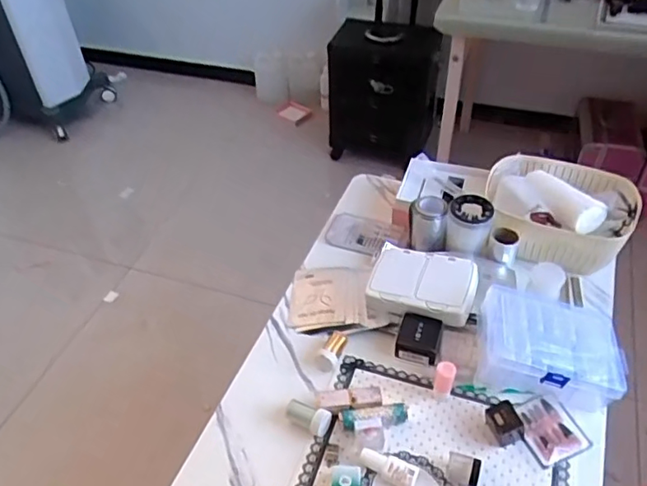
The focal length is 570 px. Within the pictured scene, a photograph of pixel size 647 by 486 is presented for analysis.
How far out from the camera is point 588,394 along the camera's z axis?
669 mm

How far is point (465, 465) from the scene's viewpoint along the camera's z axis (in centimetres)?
63.3

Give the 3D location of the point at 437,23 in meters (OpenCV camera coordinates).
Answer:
(0.357, -0.686, 1.797)

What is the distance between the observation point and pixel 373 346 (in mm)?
764

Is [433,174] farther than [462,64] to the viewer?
No

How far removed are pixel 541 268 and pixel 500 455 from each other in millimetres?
248

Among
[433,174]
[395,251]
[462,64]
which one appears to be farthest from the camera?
[462,64]

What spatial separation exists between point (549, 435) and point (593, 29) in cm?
123.0

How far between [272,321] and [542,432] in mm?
371

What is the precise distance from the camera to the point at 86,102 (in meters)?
2.697

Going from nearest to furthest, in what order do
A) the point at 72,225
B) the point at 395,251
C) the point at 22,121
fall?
the point at 395,251 < the point at 72,225 < the point at 22,121

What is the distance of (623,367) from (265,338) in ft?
1.489

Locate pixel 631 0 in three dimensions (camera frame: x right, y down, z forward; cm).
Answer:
(77.9, -61.3, 145.2)

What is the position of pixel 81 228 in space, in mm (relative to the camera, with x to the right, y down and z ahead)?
(-926, -55, 2203)

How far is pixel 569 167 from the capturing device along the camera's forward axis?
2.941 feet

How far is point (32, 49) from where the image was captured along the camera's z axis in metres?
2.325

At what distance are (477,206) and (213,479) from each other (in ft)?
1.650

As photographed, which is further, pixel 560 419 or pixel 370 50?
pixel 370 50

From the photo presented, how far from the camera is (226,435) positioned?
684mm

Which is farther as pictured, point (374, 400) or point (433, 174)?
point (433, 174)

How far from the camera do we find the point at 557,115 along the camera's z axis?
2515 mm

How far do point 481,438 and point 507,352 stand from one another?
10.7 cm

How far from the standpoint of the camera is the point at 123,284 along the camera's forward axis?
1856 mm
